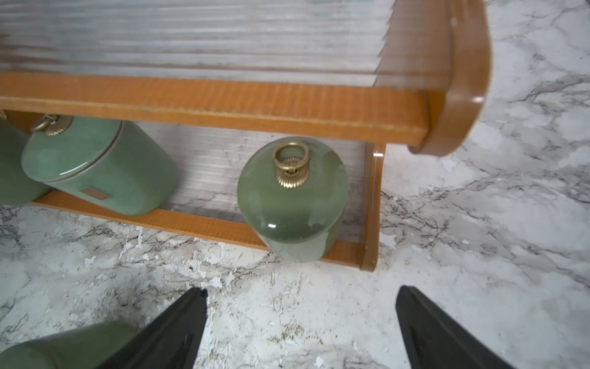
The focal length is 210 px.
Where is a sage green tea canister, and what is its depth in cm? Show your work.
Pixel: (293, 178)
Opposite edges: (238, 183), (343, 211)
Apparent size = √((343 - 238)² + (211 - 183)²) = 109 px
Physical size ≈ 7.1 cm
Depth = focal length · physical size / apparent size = 210 · 7.1 / 109 = 13.7 cm
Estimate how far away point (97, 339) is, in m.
0.18
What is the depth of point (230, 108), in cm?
8.8
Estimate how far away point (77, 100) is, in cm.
10.2
